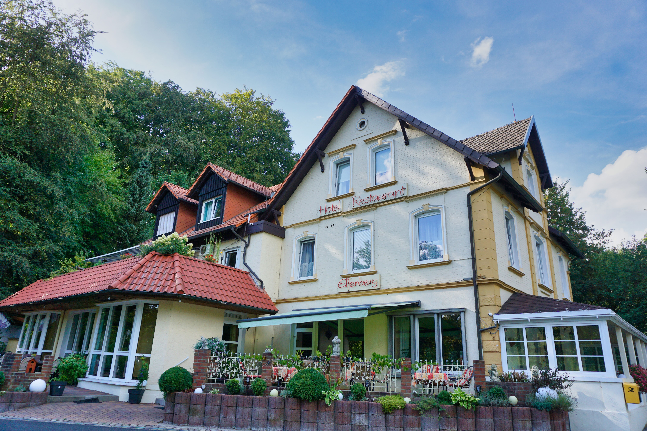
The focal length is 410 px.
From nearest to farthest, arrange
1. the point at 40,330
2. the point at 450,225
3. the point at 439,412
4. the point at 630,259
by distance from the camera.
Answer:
the point at 439,412 < the point at 450,225 < the point at 40,330 < the point at 630,259

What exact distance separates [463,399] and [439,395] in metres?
0.51

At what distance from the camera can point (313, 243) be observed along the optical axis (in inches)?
612

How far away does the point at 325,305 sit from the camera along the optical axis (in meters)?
13.8

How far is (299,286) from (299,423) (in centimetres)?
706

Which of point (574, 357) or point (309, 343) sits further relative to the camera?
point (309, 343)

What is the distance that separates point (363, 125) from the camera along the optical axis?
14930 mm

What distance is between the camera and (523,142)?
41.5 feet

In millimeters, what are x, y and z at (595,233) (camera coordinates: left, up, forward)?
(-18279, -1222, 27484)

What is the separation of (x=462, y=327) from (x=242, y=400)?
5.74 meters

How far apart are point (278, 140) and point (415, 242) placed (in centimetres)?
2586

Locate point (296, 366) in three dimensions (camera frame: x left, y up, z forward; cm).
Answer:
(63, -352, 952)

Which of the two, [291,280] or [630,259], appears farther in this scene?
[630,259]

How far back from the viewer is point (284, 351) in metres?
14.3

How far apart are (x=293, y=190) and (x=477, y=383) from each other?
34.4 feet

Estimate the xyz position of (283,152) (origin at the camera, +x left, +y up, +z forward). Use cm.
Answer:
(349, 553, 3606)

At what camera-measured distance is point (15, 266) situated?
1788 centimetres

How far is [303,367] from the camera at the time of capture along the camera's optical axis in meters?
9.58

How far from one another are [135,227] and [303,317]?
21255mm

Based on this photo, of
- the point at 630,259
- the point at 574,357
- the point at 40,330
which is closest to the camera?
the point at 574,357

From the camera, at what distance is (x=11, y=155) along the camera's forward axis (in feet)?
62.5

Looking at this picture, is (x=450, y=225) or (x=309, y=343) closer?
(x=450, y=225)

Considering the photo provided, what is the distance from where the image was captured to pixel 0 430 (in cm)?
718
